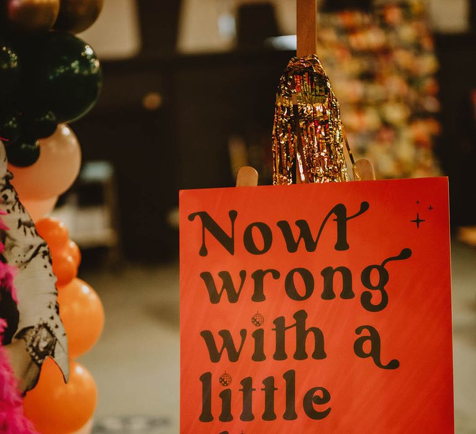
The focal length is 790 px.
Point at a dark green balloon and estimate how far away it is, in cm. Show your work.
Pixel: (64, 75)
Edges: (49, 31), (79, 118)
Size in the image = √((79 - 49)² + (118 - 31)²) = 92 px
Physical size ≈ 24.0 cm
Distance from the camera = focal length × physical size / size in the image = 790 × 24.0 / 92 = 206.1 cm
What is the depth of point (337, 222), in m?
1.811
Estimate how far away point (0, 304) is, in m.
1.887
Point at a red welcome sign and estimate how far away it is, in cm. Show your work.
Pixel: (317, 308)
Edges: (181, 323), (449, 295)
Size in the image = √((449 - 181)² + (323 - 295)²) = 269 px
Physical size ≈ 61.7 cm
Distance from the camera = focal length × physical size / size in the image = 790 × 61.7 / 269 = 181.2 cm
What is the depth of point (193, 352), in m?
1.827
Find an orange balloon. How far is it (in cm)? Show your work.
Pixel: (80, 315)
Edges: (77, 278), (83, 353)
Size in the image = √((83 - 77)² + (353 - 278)²) = 75 px
Physical size ≈ 21.6 cm
Distance from the camera = focal length × physical size / size in the image = 790 × 21.6 / 75 = 227.5 cm
